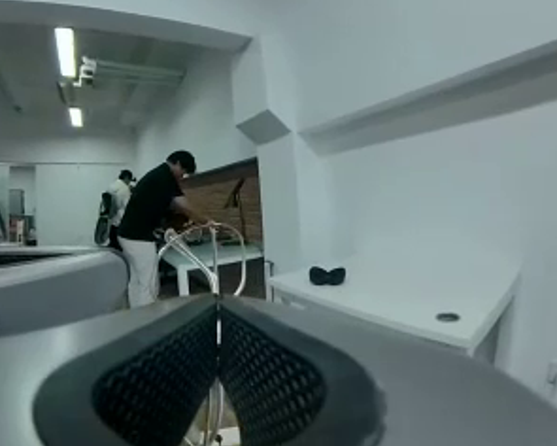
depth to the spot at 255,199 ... 97.5 inches
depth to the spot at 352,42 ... 48.3 inches
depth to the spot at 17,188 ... 178.7 inches
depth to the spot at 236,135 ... 92.9 inches
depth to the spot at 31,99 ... 156.6 inches
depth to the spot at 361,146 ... 59.1 inches
